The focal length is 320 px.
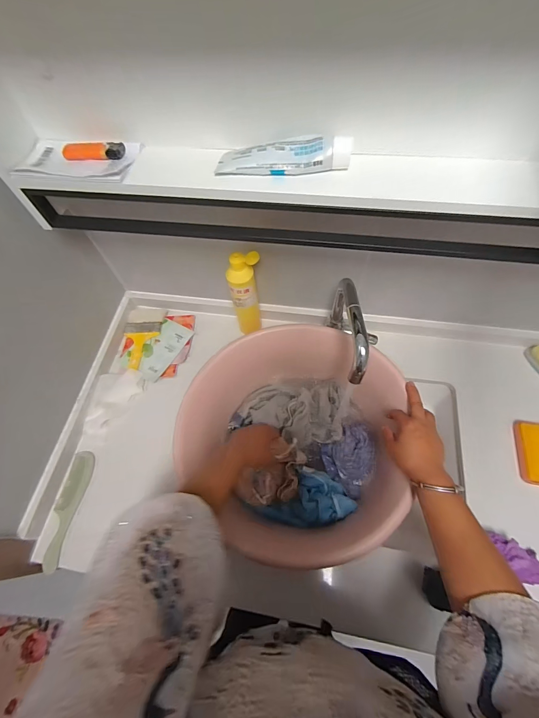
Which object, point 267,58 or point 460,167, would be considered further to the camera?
point 267,58

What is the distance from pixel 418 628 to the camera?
1.620 ft

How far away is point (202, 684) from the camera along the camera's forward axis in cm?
25.6

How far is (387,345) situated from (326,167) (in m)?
0.444

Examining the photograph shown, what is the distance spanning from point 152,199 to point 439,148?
1.380ft

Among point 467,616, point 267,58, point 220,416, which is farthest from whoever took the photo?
point 220,416

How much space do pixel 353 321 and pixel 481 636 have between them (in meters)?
0.389

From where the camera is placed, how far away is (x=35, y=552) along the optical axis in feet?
1.924

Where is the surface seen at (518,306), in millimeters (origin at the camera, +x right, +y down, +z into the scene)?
(626, -132, 807)

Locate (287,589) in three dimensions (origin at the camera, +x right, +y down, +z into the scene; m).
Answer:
(0.032, 0.404, 0.561)

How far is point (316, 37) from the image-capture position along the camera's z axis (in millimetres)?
442

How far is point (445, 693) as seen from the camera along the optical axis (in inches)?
11.66

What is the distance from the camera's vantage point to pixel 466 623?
12.90 inches

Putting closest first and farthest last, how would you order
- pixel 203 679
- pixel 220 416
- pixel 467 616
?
1. pixel 203 679
2. pixel 467 616
3. pixel 220 416

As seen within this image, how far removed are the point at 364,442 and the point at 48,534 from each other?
0.630 metres

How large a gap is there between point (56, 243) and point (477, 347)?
0.898m

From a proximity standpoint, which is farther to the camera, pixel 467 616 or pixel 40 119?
pixel 40 119

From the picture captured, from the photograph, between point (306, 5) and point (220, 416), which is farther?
point (220, 416)

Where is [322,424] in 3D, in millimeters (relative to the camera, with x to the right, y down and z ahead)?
(113, 139, 678)

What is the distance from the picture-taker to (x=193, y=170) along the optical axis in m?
0.426

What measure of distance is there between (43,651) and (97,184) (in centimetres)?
195.2

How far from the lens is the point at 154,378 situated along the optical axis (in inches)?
28.91

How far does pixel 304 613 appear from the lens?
21.12 inches
